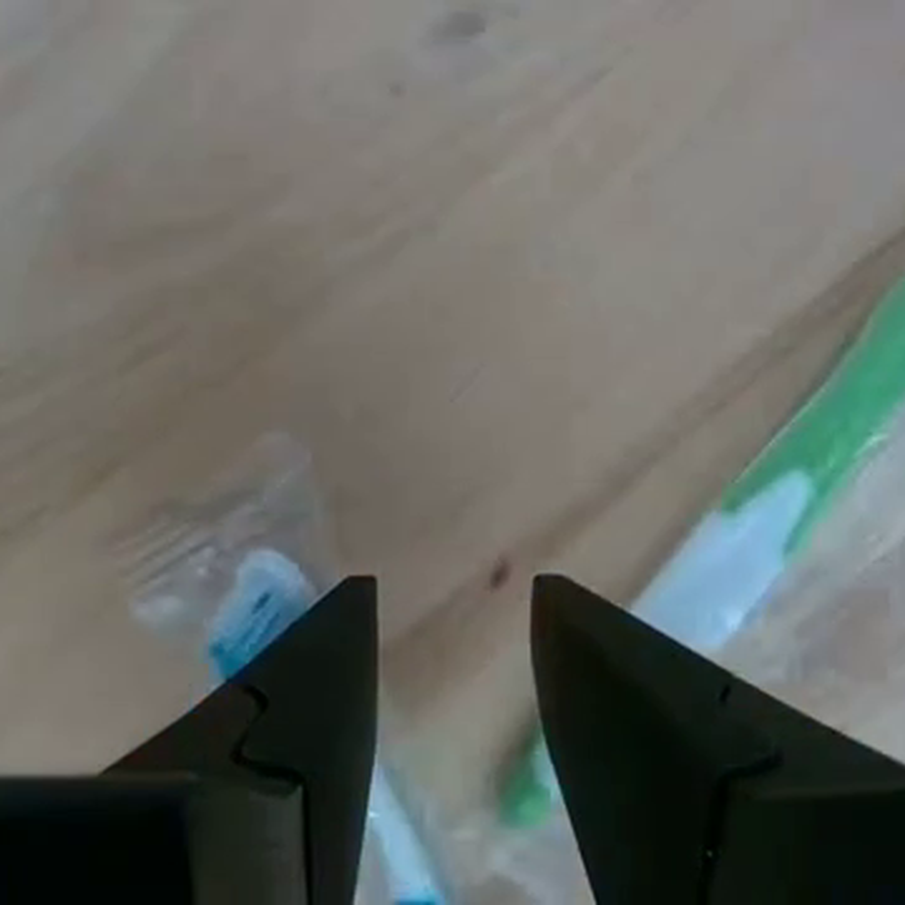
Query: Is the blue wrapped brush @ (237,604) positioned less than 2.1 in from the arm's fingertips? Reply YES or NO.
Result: YES.
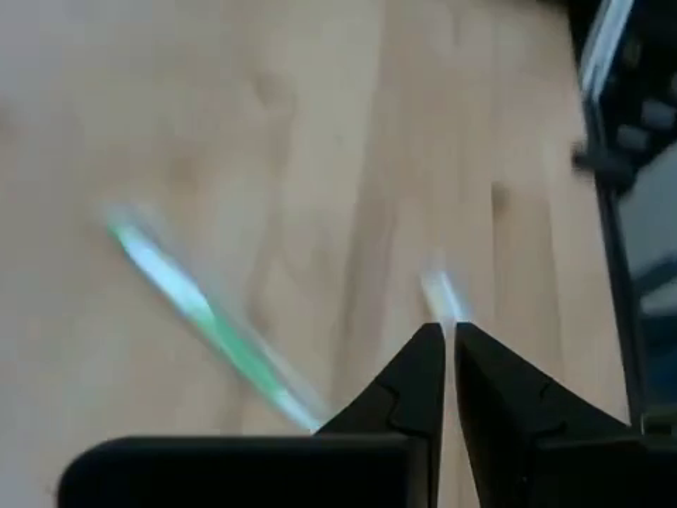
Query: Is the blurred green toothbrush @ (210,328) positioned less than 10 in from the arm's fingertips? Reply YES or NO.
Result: YES.
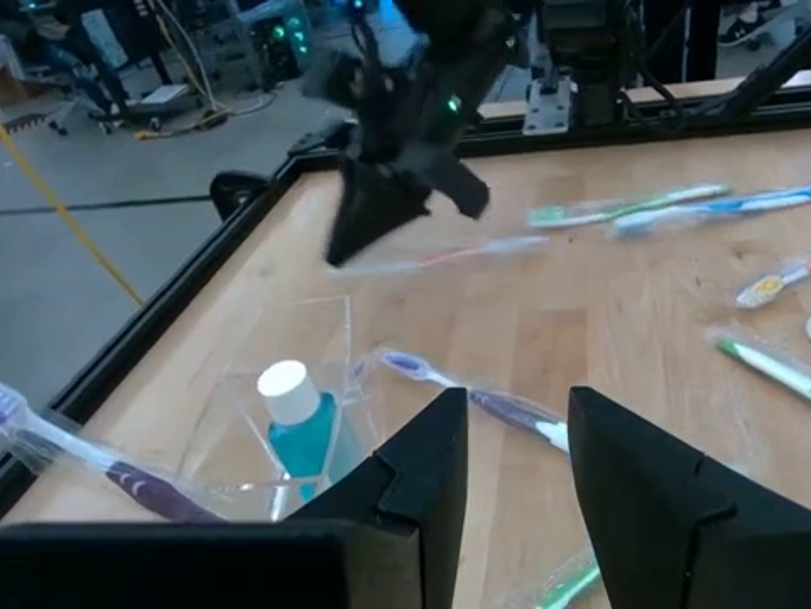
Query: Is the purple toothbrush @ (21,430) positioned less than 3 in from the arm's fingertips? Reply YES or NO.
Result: NO.
